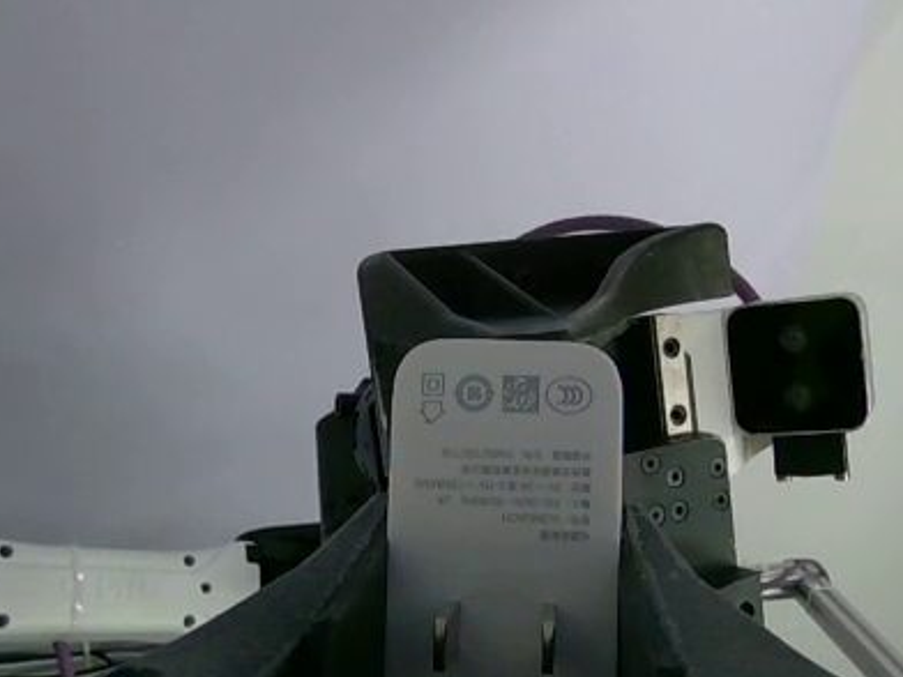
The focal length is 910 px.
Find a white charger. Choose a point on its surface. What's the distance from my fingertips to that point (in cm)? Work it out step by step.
Where the fingertips would meet: at (513, 516), depth ≈ 14.9 cm
White charger: at (510, 519), depth ≈ 12.0 cm
Forward = object depth - fingertip depth = 12.0 - 14.9 = -2.9 cm
Right of the fingertips ≈ 0.1 cm
Down from the fingertips ≈ -0.3 cm
Straight-line distance = sqrt(forward^2 + right^2 + down^2) = sqrt((-2.9)^2 + 0.1^2 + (-0.3)^2) = 2.9 cm
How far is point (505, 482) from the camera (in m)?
0.121
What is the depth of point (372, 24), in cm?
64.6
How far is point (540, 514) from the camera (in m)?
0.120
